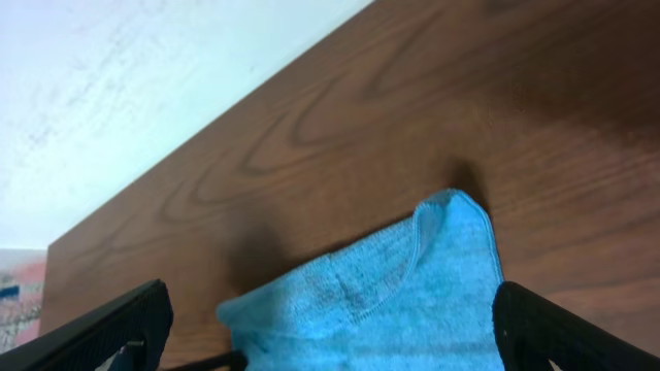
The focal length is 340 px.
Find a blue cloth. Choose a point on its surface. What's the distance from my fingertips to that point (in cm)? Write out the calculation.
Where the fingertips would meet: pixel (326, 306), depth ≈ 9.5 cm
Blue cloth: pixel (382, 307), depth ≈ 29.4 cm
Ahead = object depth − fingertip depth = 29.4 − 9.5 = 19.9 cm
Right of the fingertips ≈ 4.9 cm
Down from the fingertips ≈ 7.4 cm
Total distance = √(ahead² + right² + down²) = √(19.9² + 4.9² + 7.4²) = 21.8 cm
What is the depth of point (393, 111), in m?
0.33
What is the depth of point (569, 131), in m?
0.24
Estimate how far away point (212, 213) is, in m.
0.46
